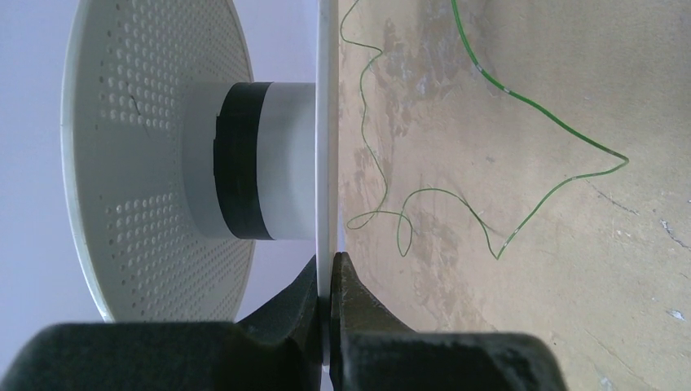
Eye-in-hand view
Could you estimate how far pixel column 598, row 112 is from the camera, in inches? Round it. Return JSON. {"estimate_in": 8}
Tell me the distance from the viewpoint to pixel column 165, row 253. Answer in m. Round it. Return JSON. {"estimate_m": 0.13}
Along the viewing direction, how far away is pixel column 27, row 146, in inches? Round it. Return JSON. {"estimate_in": 18}
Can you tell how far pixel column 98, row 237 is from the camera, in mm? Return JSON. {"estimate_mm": 94}
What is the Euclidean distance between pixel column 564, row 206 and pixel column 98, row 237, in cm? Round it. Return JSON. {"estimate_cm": 27}
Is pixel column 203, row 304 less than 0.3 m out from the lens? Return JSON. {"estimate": true}
